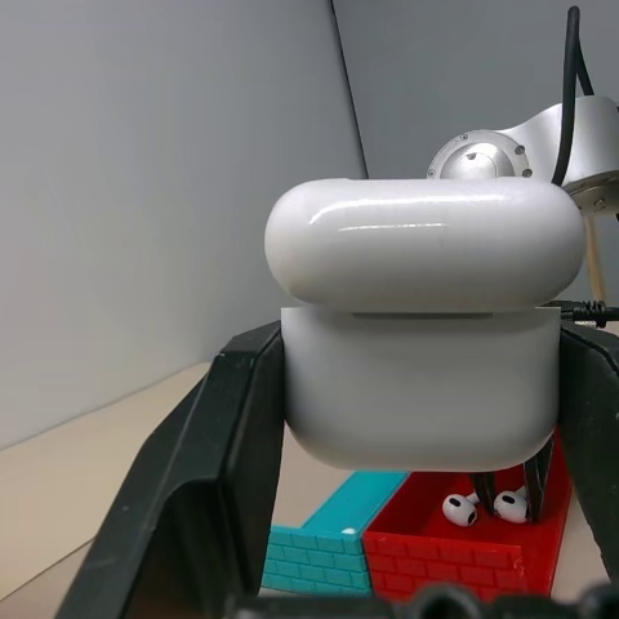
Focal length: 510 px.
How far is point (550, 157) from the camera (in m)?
0.263
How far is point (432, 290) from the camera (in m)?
0.078
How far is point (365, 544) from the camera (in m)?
0.223
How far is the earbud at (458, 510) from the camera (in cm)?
27.0
